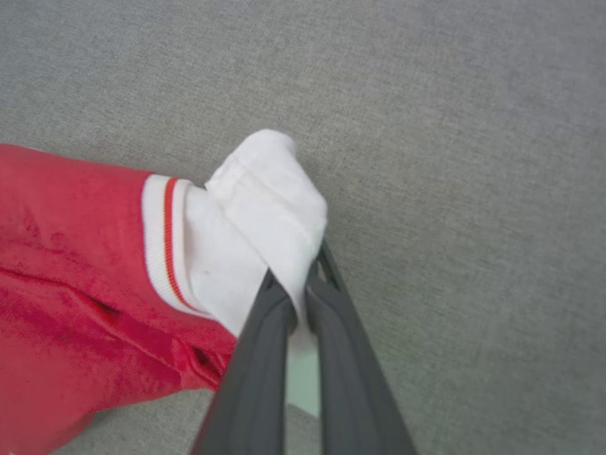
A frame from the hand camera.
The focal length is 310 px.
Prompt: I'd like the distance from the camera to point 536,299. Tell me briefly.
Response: The distance between the lens and point 536,299 is 14.3 cm.

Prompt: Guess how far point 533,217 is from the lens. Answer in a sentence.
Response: In this image, the depth of point 533,217 is roughly 15.0 cm.

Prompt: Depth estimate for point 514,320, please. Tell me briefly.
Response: The depth at point 514,320 is 14.2 cm.

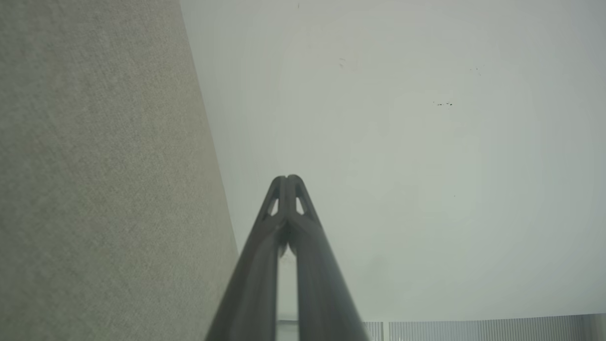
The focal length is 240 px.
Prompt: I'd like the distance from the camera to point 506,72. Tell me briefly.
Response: The distance between the lens and point 506,72 is 52.6 cm.

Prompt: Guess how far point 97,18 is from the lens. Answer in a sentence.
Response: In this image, the depth of point 97,18 is roughly 15.8 cm.

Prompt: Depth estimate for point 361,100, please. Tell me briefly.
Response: The depth at point 361,100 is 57.5 cm.

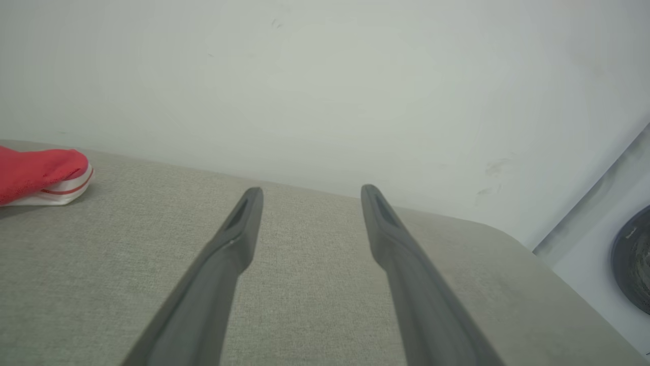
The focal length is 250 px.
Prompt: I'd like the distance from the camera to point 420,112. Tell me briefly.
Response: The distance between the lens and point 420,112 is 62.9 cm.

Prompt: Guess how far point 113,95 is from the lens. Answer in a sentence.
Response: In this image, the depth of point 113,95 is roughly 47.6 cm.

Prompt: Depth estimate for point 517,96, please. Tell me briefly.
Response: The depth at point 517,96 is 66.9 cm.

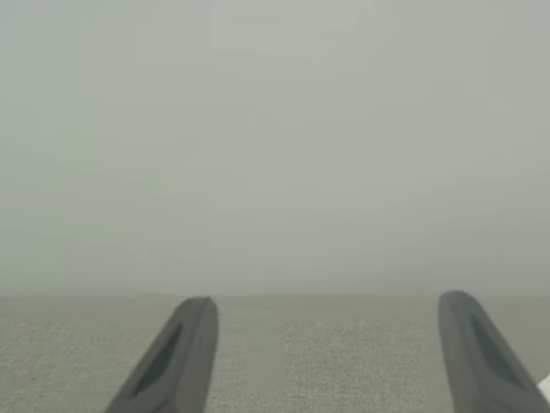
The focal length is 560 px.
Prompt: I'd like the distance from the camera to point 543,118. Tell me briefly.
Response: The distance between the lens and point 543,118 is 53.8 cm.

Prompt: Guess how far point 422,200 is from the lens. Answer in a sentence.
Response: In this image, the depth of point 422,200 is roughly 57.1 cm.

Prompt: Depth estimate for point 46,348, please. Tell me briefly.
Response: The depth at point 46,348 is 37.0 cm.

